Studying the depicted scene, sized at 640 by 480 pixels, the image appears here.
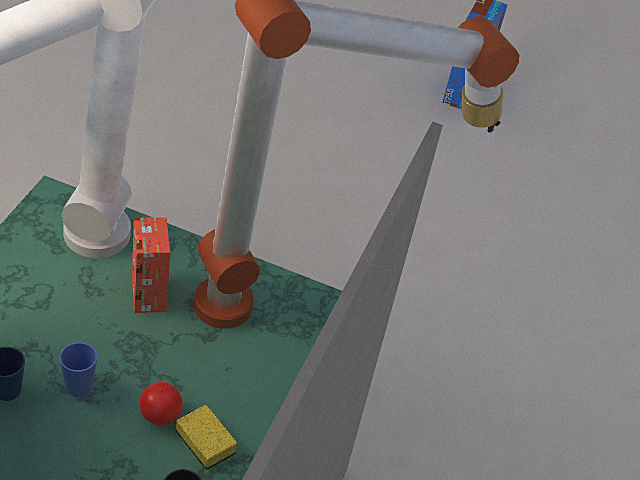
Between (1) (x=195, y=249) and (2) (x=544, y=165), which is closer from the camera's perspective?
(1) (x=195, y=249)

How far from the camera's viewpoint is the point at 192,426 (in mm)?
2104

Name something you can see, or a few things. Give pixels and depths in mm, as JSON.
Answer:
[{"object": "sponge", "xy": [206, 437], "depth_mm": 2091}]

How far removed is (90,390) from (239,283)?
0.348 m

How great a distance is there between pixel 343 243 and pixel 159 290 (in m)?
1.207

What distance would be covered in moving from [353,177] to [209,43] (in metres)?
0.791

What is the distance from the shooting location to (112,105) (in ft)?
7.018

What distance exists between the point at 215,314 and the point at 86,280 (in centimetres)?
28.4

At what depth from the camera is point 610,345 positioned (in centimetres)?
328.1

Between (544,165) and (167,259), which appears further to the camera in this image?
(544,165)

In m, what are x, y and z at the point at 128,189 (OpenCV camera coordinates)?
(-0.399, -0.105, 2.402)

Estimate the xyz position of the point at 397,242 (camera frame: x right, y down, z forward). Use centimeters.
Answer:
(13.9, 0.4, 206.4)

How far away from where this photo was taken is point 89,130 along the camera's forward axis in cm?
220.3

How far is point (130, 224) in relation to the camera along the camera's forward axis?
96.20 inches

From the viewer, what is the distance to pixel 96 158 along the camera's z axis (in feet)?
7.346

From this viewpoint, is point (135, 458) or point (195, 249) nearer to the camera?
point (135, 458)

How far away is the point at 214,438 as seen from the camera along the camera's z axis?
209.2cm

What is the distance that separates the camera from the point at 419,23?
6.621 ft
